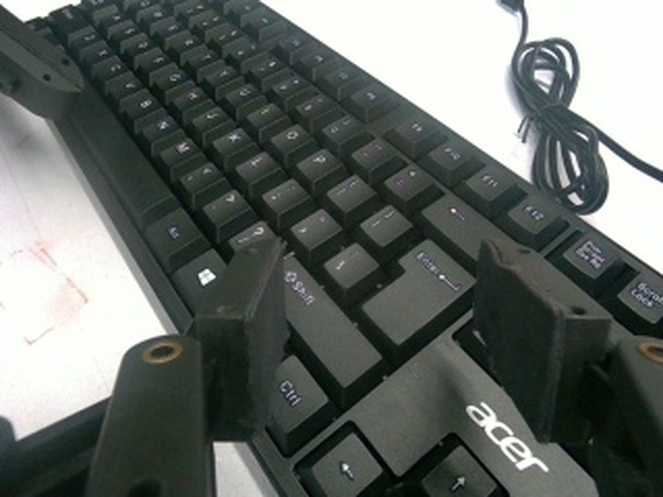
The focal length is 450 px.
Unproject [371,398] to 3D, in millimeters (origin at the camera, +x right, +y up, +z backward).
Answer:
(11, -41, -122)

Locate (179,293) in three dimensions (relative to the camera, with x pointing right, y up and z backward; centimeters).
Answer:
(-4.9, -1.4, -14.7)

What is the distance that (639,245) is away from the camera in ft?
0.55

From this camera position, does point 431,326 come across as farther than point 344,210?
No

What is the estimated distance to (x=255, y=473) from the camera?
0.413ft

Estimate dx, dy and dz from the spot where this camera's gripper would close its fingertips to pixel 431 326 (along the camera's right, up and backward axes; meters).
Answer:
(0.018, -0.014, -0.018)

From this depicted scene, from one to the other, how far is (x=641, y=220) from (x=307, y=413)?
150 millimetres

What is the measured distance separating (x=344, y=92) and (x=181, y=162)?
76 mm

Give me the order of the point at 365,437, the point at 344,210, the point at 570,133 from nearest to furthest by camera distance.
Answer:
the point at 365,437, the point at 344,210, the point at 570,133

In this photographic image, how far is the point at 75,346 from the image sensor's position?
0.15 metres

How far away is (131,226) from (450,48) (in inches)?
7.64

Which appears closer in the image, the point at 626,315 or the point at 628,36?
the point at 626,315

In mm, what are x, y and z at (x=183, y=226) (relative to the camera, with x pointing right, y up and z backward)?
(-52, 8, -158)

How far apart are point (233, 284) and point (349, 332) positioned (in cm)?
5.6

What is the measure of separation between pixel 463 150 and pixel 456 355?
0.265ft

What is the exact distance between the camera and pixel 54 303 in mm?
164

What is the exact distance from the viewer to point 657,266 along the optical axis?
0.530 feet

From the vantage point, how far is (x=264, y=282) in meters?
0.08

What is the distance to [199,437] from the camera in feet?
0.18

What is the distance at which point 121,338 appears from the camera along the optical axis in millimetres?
154

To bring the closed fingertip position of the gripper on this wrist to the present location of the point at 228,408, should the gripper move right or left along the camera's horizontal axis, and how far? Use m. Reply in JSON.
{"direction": "left", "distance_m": 0.028}

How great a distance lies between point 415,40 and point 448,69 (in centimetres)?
3.2

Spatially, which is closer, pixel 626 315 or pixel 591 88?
pixel 626 315

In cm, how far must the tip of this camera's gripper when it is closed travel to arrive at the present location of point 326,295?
2.9

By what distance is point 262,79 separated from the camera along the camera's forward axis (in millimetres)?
203

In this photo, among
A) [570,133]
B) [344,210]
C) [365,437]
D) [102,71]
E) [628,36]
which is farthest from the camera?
[628,36]

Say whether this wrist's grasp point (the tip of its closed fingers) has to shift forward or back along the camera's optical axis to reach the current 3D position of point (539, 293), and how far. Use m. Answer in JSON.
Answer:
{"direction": "back", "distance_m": 0.036}
